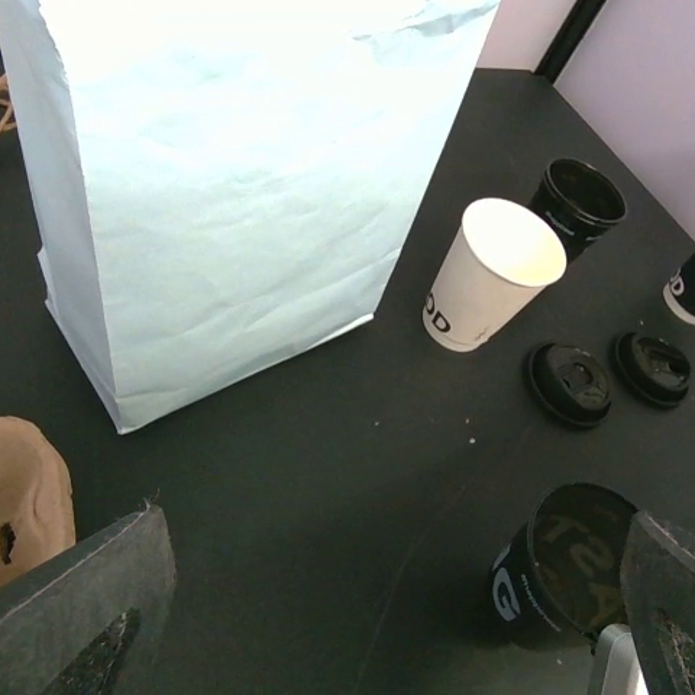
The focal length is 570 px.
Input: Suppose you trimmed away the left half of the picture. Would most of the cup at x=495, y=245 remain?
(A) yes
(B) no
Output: A
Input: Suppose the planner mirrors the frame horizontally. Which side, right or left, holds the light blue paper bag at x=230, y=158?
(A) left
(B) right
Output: B
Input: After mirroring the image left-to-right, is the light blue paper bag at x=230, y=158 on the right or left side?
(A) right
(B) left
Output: A
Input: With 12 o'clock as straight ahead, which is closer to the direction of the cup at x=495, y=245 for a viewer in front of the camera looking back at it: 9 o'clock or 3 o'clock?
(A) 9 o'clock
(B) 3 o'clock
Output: A
